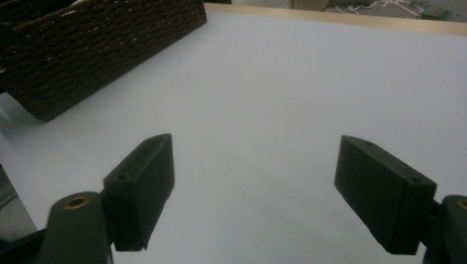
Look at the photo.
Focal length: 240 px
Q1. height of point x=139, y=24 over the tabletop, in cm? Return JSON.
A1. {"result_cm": 5.5}

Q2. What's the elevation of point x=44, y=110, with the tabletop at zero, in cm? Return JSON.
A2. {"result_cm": 2.0}

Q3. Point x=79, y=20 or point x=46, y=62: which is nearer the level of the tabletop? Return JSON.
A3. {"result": "point x=46, y=62"}

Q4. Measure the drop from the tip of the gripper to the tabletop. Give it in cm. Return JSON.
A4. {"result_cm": 10.3}

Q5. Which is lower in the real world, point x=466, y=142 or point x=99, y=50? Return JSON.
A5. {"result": "point x=466, y=142"}

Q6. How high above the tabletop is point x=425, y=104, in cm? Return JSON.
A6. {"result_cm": 0.0}

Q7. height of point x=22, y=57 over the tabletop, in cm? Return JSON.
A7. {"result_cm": 8.7}

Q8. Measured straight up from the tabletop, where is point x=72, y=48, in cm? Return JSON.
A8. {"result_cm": 7.0}

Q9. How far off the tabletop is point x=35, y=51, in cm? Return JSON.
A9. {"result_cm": 8.6}

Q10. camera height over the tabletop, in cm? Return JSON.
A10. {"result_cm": 18.8}

